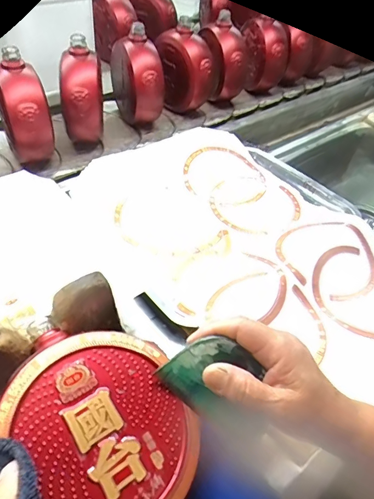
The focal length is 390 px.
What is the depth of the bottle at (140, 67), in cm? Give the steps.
Edges: (133, 22), (148, 123)
True size ≈ 18.1 cm
Size in the image = √((148 − 133)² + (123 − 22)²) = 102 px
Depth = focal length × true size ÷ size in the image = 390 × 18.1 ÷ 102 = 69.2 cm
